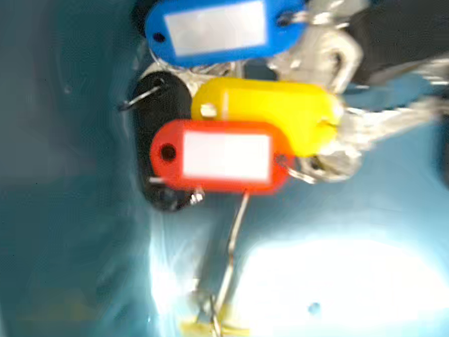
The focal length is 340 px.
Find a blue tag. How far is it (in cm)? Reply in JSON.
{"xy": [214, 26], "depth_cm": 9.7}
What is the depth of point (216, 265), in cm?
13.6
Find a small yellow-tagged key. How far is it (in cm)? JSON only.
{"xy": [297, 106], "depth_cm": 9.6}
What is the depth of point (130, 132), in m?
0.121
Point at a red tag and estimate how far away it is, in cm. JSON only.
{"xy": [207, 154], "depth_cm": 9.6}
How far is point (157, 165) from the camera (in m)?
0.102
